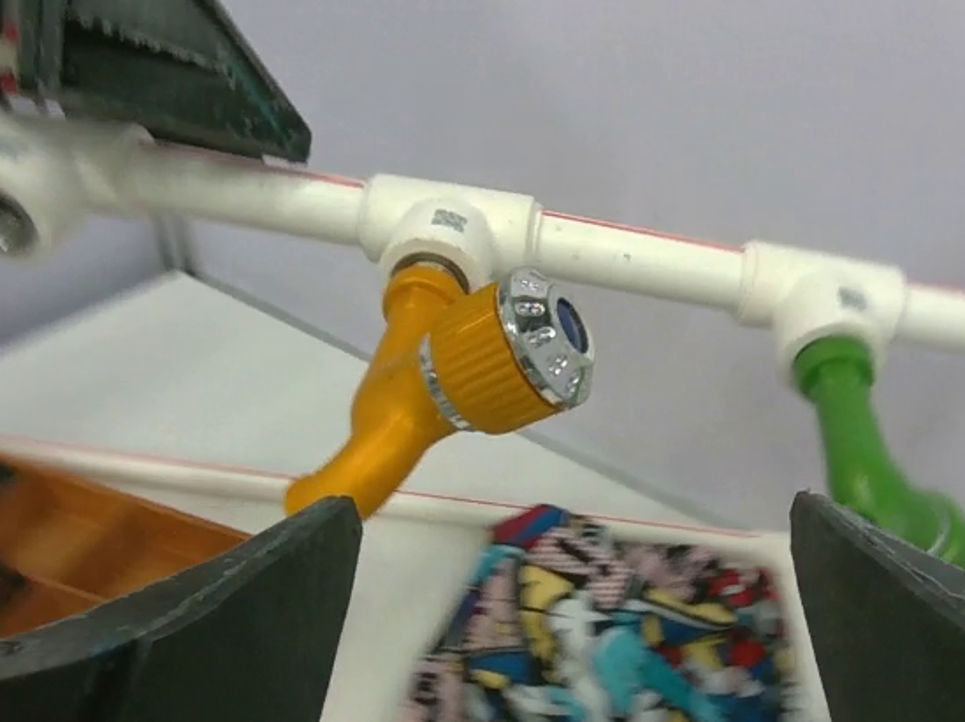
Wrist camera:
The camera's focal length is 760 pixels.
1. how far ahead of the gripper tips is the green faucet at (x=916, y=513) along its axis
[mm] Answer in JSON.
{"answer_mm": 42}
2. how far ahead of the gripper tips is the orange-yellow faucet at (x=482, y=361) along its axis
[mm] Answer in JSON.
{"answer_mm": 49}
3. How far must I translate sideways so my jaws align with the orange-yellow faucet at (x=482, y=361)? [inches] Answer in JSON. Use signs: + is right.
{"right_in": -0.9}
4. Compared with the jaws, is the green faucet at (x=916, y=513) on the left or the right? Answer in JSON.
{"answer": "right"}
